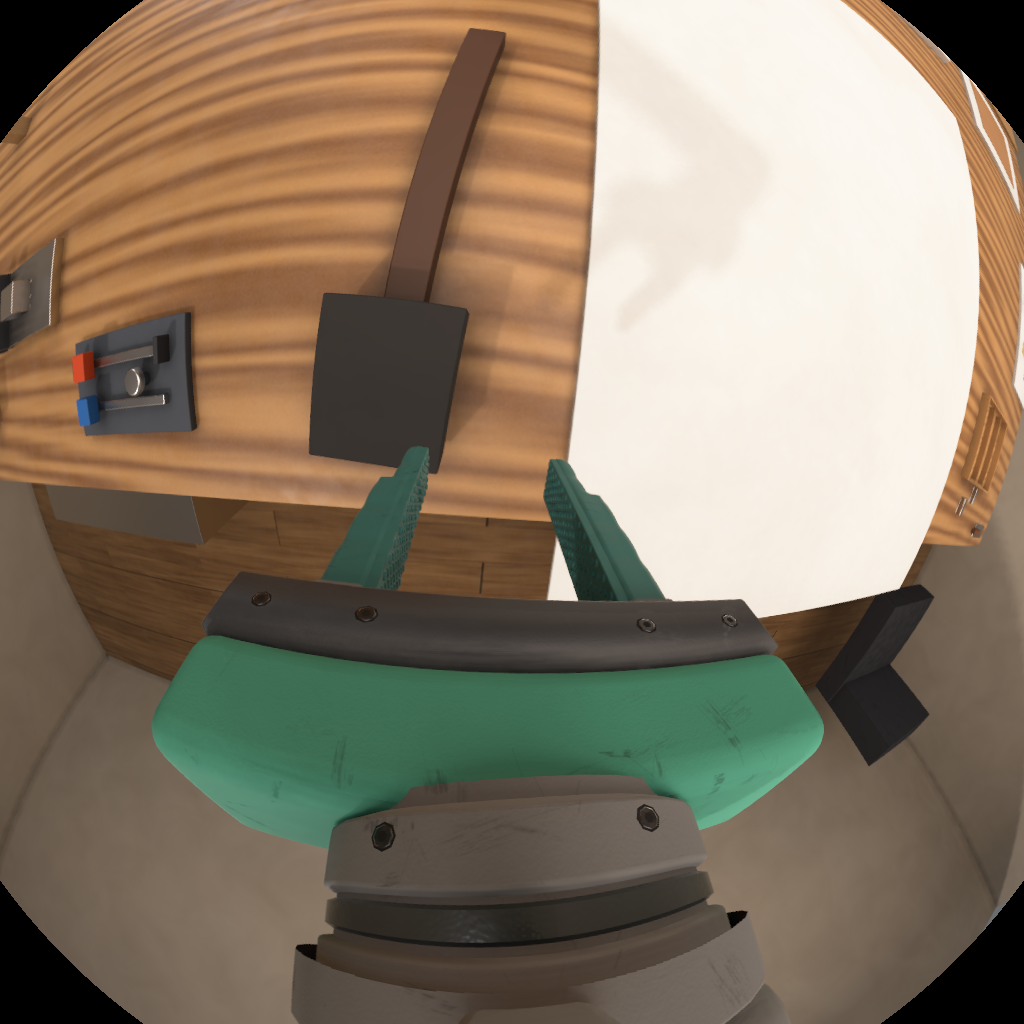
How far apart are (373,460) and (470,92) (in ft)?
1.111

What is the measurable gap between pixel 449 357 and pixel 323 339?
3.85 inches

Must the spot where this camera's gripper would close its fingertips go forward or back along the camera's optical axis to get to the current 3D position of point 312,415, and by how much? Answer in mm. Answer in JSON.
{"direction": "forward", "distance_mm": 56}

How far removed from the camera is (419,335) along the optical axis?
0.246 metres

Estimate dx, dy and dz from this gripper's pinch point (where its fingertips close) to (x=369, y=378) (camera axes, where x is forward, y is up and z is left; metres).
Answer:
(0.049, 0.077, 0.092)

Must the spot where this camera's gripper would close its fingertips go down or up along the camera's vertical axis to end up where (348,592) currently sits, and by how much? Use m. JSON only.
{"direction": "down", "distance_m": 0.038}

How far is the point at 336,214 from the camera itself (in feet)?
0.792

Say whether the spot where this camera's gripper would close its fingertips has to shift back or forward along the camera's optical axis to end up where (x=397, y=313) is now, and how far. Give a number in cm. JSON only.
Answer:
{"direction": "forward", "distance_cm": 3.0}

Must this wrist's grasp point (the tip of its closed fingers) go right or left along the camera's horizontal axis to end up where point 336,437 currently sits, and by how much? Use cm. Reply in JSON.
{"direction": "left", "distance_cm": 12.5}

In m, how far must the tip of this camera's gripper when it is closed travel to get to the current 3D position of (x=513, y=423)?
0.156

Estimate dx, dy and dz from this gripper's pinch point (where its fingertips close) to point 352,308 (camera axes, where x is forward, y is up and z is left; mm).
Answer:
(24, 125, 102)

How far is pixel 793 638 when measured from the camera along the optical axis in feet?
5.786

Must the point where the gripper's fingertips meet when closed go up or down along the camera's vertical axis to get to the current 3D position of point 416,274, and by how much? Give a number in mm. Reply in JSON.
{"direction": "up", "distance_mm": 168}

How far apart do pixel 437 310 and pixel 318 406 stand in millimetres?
116

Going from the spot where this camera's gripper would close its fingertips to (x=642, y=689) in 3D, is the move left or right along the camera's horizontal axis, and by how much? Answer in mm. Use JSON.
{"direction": "right", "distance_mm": 36}

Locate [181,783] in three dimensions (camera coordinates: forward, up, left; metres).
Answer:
(1.067, -1.416, 1.723)

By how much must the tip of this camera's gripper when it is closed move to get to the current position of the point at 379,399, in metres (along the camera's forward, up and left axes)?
(0.057, 0.063, 0.086)

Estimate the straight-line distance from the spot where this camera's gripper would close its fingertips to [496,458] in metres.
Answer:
0.160

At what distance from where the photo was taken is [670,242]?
0.881ft

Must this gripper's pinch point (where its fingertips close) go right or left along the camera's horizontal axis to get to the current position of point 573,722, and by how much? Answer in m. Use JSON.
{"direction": "right", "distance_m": 0.023}
